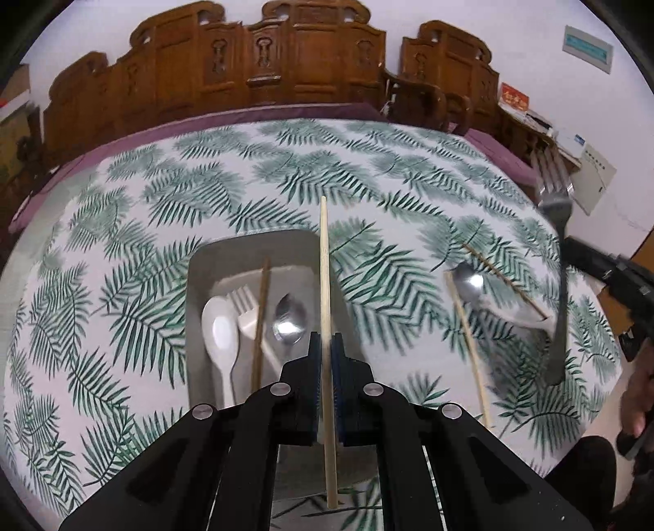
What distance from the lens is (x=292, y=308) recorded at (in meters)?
0.217

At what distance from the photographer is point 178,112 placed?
0.882 m

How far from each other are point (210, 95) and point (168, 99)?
0.232m

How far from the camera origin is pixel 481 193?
0.421m

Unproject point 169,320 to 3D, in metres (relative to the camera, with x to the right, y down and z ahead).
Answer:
(-0.160, 0.043, 0.217)

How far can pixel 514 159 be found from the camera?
2.960 ft

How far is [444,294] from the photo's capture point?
10.38 inches

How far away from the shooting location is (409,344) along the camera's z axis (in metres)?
0.225

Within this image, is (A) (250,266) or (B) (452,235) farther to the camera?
(B) (452,235)

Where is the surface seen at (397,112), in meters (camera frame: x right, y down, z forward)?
(0.304, -0.714, 0.887)

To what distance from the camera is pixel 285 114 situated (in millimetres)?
885

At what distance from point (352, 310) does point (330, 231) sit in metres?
0.110

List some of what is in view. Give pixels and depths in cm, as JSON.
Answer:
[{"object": "dark chopstick", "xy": [261, 310], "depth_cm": 22.1}]

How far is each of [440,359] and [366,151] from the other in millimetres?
412

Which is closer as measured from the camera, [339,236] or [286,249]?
[286,249]

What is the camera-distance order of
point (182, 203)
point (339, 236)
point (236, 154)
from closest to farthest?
point (339, 236), point (182, 203), point (236, 154)

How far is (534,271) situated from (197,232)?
505 millimetres

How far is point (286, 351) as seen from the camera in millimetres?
209
